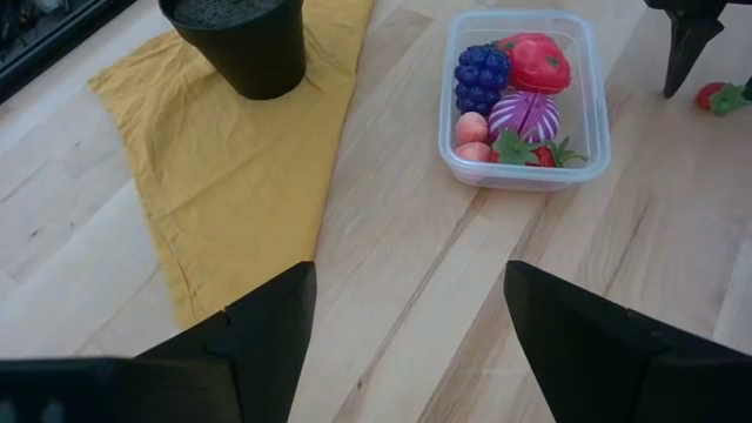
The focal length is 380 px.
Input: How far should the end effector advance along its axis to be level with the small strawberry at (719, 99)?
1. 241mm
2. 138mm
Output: 1. 241mm
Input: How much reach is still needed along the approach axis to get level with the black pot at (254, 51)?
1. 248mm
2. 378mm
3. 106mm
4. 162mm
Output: 1. 248mm
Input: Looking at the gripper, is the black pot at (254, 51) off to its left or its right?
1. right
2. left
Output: 2. left
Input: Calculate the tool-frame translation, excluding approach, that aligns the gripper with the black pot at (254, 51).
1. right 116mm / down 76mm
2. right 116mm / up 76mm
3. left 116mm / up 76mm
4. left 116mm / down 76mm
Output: 3. left 116mm / up 76mm
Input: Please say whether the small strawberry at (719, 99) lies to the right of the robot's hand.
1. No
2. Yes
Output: 2. Yes
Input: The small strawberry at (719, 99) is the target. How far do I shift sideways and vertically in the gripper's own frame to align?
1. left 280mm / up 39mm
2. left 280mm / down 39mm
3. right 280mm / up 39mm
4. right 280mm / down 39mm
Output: 3. right 280mm / up 39mm
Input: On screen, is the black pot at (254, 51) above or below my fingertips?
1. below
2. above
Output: 2. above
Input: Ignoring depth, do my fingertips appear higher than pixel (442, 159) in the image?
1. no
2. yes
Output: 1. no
